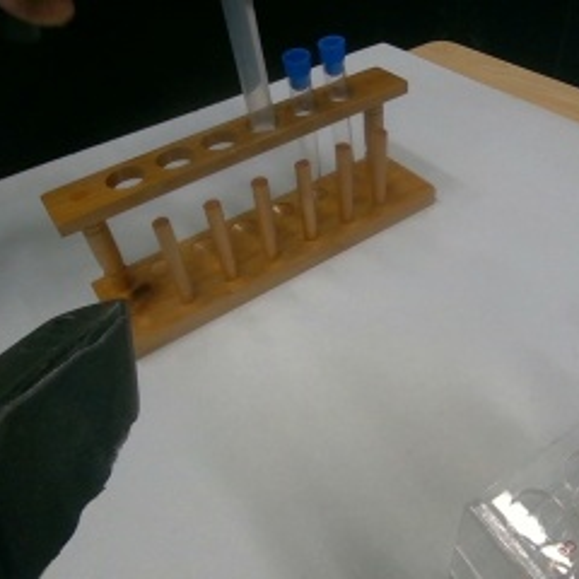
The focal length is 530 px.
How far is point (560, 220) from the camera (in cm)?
37.2
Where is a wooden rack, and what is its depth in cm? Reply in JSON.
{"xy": [208, 271], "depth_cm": 33.7}
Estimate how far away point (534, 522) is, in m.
0.163
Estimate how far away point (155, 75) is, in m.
1.076
